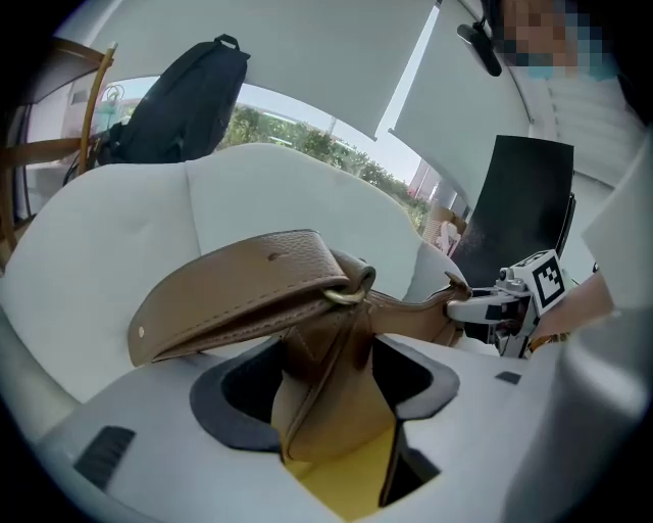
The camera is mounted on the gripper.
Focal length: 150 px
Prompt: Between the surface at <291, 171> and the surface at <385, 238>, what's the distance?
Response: 21.1 cm

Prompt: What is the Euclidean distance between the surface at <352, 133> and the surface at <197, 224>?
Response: 69.2 cm

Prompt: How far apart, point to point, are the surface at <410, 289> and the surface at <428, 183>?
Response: 80.6 cm

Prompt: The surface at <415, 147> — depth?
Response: 53.8 cm

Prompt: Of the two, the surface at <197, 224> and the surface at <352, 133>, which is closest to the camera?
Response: the surface at <197, 224>

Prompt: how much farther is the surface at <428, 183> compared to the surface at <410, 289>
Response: 44.8 cm

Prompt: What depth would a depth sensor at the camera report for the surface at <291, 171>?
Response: 21.7 cm

